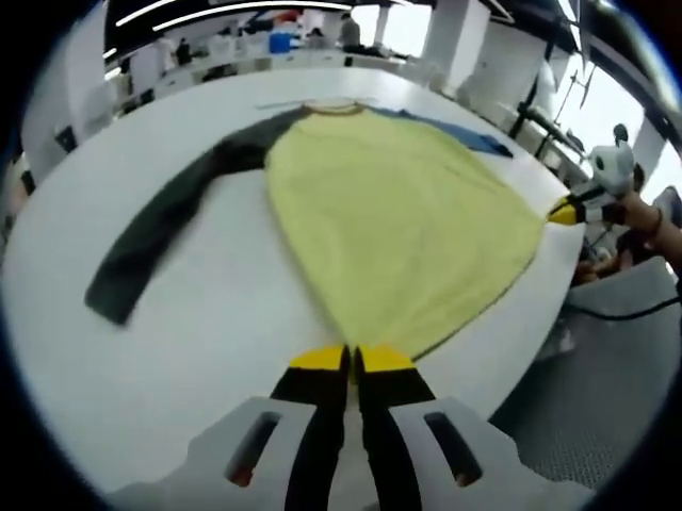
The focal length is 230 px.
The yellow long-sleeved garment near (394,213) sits 21.0 cm from the camera.
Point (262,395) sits 11.0 cm from the camera.
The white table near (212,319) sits 13.3 cm from the camera.
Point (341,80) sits 60.6 cm from the camera.
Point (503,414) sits 10.9 cm from the camera.
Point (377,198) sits 22.0 cm from the camera.
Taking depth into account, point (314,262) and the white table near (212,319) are 8.8 cm apart.
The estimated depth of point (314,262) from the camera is 16.9 cm.
